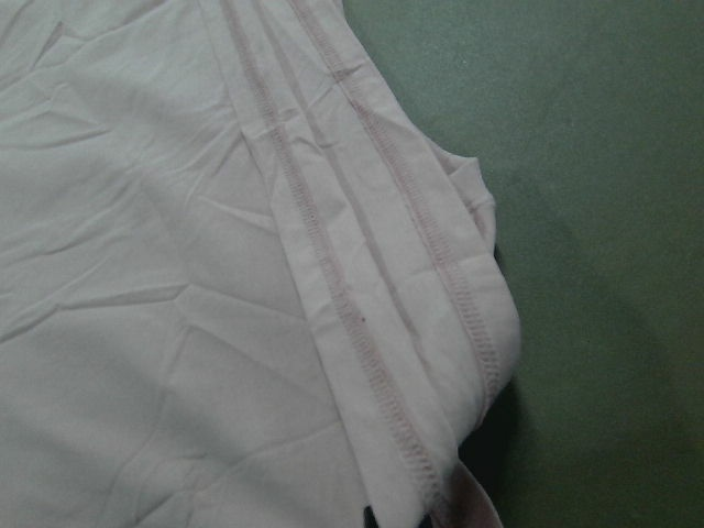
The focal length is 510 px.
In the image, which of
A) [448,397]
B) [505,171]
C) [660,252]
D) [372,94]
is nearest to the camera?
[448,397]

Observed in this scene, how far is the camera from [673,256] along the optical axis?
0.631 ft

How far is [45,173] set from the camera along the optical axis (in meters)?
0.30

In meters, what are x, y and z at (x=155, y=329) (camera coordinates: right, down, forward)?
(-0.095, 0.032, 0.244)

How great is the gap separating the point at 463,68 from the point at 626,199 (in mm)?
96

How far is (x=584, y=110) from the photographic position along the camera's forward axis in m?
0.22

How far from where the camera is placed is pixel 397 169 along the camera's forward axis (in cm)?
22.5

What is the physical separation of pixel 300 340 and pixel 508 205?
10.7 cm

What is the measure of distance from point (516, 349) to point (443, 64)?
0.465 feet

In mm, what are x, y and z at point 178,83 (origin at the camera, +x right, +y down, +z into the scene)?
(-99, -102, 289)

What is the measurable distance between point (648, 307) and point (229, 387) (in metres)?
0.17

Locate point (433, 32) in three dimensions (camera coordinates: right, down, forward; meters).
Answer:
(0.040, -0.114, 0.252)

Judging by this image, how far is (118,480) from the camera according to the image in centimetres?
22.5

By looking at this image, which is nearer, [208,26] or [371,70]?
[371,70]

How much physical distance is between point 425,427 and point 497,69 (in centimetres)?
16.5

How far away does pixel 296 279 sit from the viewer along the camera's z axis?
217mm

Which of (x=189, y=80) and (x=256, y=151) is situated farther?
(x=189, y=80)

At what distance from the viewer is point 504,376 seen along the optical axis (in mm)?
181

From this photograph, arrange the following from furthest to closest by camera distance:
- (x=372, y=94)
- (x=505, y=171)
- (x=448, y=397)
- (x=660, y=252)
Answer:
(x=372, y=94), (x=505, y=171), (x=660, y=252), (x=448, y=397)

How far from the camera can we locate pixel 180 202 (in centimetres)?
26.3

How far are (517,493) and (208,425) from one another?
0.13 metres

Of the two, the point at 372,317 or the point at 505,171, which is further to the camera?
the point at 505,171

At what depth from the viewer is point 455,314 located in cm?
18.6
